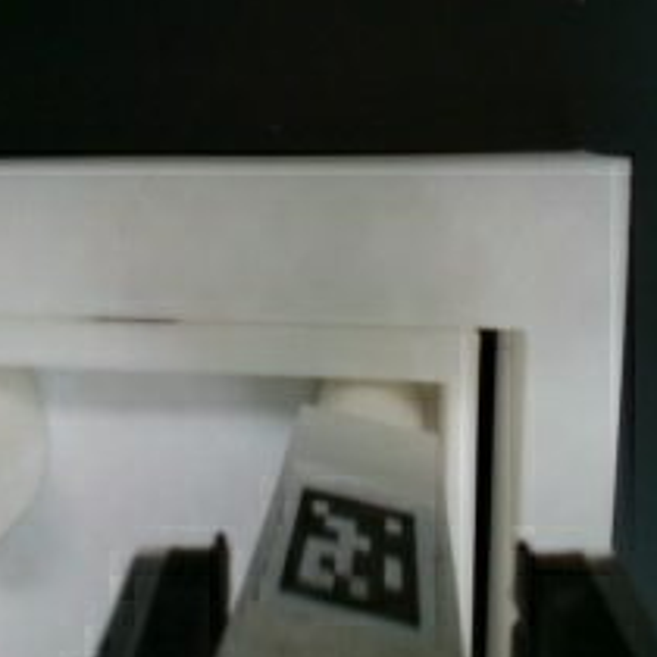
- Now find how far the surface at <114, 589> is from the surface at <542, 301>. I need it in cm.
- Just about 13.2 cm.
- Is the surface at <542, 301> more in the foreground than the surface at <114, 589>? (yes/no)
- yes
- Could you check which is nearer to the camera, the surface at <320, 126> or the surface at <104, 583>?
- The surface at <320, 126> is nearer.
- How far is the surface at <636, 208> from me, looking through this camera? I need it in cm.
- Around 12.4 cm.
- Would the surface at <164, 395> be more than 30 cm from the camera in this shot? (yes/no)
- no
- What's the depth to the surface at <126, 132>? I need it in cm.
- About 13.7 cm.
